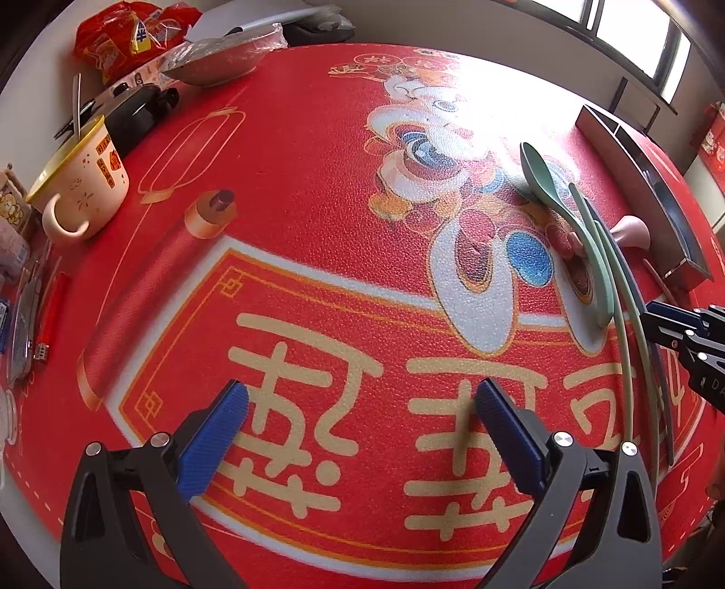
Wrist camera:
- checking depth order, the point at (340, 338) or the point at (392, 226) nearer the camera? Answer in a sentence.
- The nearer one is the point at (340, 338).
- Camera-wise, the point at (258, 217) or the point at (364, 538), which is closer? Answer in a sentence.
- The point at (364, 538) is the nearer one.
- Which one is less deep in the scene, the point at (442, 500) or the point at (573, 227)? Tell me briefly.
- Looks like the point at (442, 500).
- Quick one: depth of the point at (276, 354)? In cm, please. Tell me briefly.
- Around 12.2 cm.
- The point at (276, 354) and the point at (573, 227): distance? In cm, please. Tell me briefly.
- Around 18.9 cm, point to point.
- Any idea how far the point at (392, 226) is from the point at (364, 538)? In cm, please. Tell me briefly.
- approx 15.7 cm
